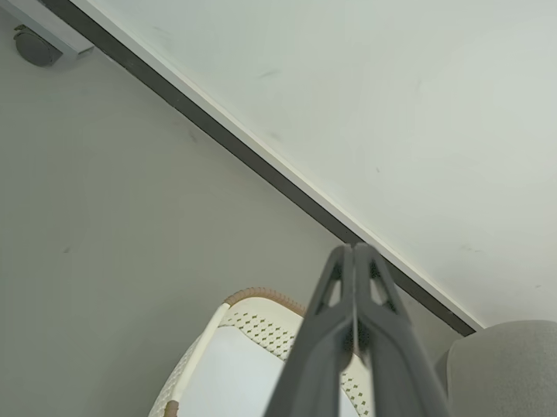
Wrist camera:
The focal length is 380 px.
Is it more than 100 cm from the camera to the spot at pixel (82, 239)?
no

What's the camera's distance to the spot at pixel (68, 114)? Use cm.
66.3

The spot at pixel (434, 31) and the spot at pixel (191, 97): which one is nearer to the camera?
spot at pixel (434, 31)

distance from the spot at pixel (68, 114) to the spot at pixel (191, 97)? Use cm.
21.2

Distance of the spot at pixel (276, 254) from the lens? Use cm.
74.2

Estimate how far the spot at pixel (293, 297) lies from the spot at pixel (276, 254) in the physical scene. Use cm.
9.1

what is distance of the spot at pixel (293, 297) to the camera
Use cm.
70.3

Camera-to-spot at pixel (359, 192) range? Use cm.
79.6

